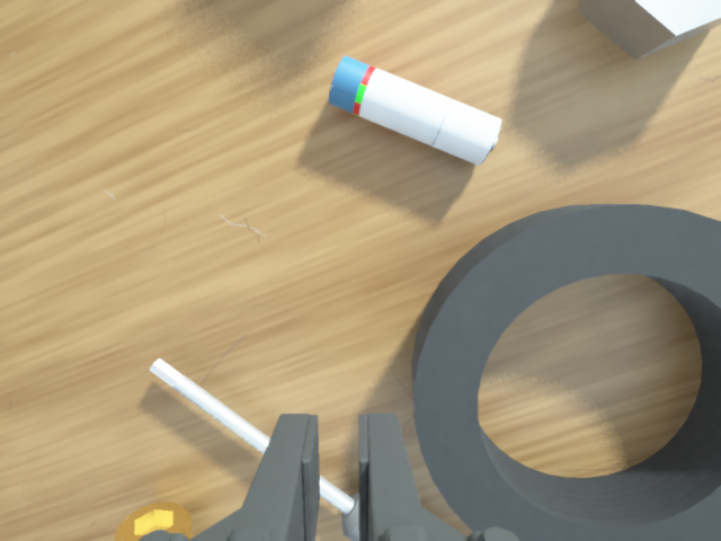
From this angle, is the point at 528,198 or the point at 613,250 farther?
the point at 528,198

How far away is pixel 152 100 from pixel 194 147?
2.0 centimetres

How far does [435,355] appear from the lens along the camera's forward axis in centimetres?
12.7

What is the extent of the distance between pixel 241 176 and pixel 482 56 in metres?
0.085

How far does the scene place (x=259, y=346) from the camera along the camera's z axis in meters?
0.157

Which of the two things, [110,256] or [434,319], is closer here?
[434,319]

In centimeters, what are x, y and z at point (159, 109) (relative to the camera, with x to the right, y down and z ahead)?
(-6.7, -5.3, 14.7)

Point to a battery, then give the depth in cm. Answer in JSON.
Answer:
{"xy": [414, 111], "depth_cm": 12.7}

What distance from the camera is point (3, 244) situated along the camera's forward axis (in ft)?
0.523

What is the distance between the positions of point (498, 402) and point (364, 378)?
4.7cm

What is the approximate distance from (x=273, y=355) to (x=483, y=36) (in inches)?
4.90

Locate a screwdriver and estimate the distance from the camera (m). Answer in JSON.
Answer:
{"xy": [256, 441], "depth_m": 0.150}

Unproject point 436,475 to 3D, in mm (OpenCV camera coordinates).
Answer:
(23, 61, 133)

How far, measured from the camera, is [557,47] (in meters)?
0.134

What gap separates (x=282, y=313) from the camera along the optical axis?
0.506 ft

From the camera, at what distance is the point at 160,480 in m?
0.169

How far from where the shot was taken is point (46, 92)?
150mm

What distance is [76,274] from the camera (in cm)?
15.9

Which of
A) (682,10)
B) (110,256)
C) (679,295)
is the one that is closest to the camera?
(682,10)
